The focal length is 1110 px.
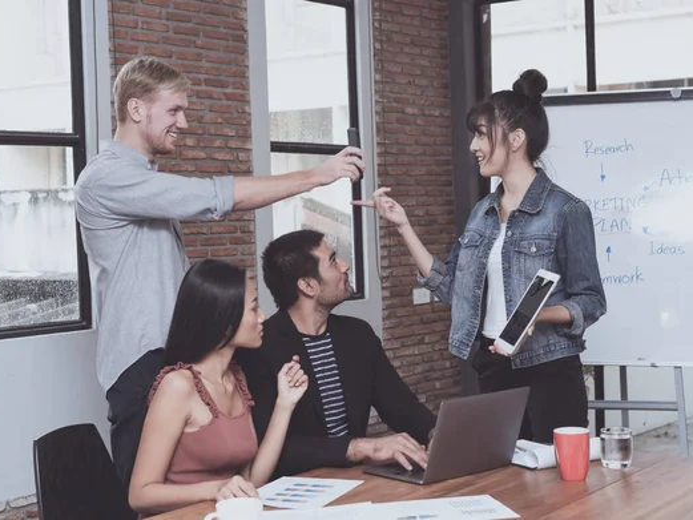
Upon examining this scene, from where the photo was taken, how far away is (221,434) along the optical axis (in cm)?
255

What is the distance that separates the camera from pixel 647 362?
4.59 m

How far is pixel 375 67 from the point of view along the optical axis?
5.98m

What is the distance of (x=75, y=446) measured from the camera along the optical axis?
240 centimetres

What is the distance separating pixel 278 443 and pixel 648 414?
10.7 ft

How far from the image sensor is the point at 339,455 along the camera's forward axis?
2602 millimetres

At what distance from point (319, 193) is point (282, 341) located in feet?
9.36

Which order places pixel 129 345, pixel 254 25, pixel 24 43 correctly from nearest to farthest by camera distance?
pixel 129 345
pixel 24 43
pixel 254 25

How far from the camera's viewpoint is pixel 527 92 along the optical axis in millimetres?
3366

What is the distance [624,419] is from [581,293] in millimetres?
2134

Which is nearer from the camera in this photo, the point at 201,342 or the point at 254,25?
the point at 201,342

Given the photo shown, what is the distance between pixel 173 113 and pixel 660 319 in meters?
2.40

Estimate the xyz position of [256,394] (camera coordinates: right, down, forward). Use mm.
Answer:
(-238, 353, 2917)

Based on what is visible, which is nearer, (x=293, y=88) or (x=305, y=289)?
(x=305, y=289)

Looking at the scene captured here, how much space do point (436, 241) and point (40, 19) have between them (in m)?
2.76

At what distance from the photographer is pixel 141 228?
3093 millimetres

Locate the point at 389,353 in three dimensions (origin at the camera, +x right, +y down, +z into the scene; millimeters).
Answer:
(233, 509, 6056)

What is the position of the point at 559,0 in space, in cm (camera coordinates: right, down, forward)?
(115, -140, 597)

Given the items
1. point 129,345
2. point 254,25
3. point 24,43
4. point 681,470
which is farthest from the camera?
point 254,25

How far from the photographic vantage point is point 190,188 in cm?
296

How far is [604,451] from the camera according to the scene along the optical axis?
8.22 feet

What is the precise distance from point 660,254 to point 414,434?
6.38 feet

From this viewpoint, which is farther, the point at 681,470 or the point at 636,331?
the point at 636,331
